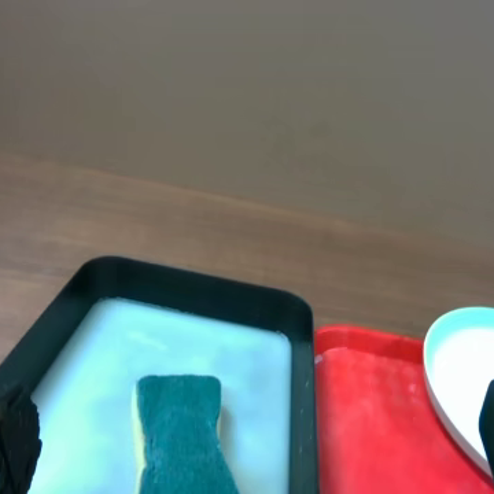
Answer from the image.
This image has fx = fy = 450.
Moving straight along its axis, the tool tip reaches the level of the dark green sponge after 13.1cm.
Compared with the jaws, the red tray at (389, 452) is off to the right.
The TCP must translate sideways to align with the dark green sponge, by 4.9cm left.
